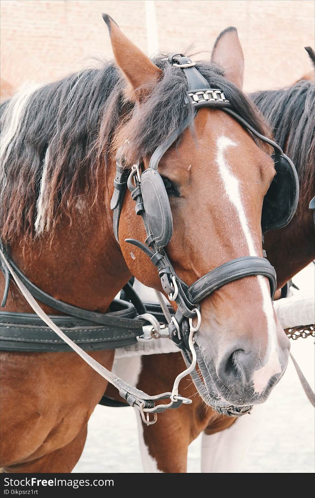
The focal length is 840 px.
Give me the depth of the leather bridle.
Options: 9.5 ft | 4.7 ft
4.7 ft
